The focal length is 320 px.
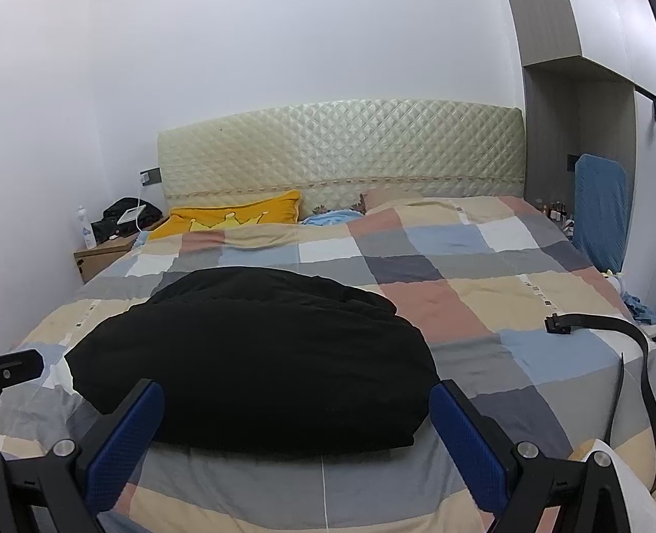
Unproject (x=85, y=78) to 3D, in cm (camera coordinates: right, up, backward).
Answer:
(-133.9, 113.3, -116.4)

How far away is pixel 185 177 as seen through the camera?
4.517ft

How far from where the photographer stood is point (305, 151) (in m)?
1.317

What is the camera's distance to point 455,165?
1.265 m

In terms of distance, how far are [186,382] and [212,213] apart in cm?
109.8

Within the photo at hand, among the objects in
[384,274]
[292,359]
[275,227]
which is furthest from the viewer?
[275,227]

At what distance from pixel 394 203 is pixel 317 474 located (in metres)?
0.986

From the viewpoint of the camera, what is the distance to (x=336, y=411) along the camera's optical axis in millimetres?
312

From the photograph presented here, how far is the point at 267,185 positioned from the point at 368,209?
46.9 centimetres

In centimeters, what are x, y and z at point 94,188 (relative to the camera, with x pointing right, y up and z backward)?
(-130.4, 47.7, -139.6)

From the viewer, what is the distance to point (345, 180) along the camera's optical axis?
4.406 ft

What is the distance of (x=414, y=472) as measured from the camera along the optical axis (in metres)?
0.316

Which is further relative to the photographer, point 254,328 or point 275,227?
point 275,227

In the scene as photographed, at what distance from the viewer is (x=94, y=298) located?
79.5 cm

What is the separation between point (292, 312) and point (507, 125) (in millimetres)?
1364

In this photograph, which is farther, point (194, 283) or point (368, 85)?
point (368, 85)

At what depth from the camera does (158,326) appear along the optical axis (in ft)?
1.215
